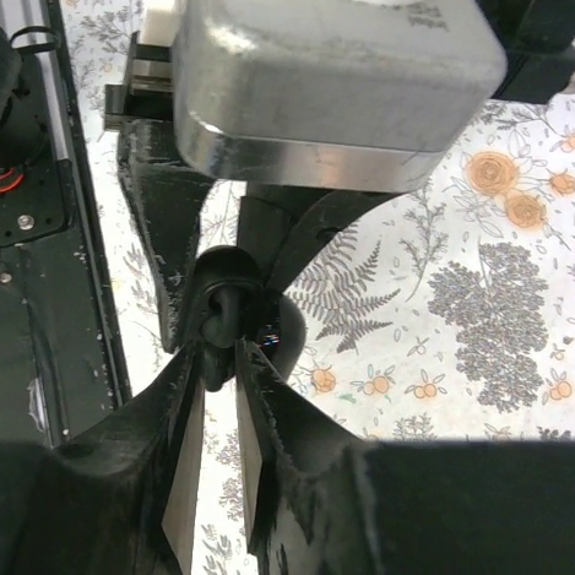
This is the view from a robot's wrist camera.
Q: The small black earbud seen at (227, 312): how far in front of the fingers, along the direction the hand points?
A: 24 millimeters
